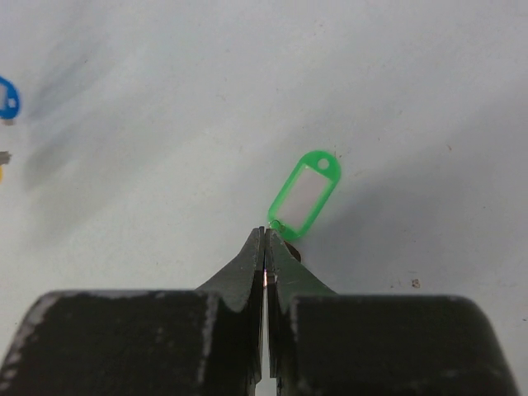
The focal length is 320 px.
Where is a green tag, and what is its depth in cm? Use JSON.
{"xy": [303, 195], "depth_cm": 16.7}
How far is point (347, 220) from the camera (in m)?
0.16
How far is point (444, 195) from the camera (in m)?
0.16
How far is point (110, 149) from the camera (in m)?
0.19
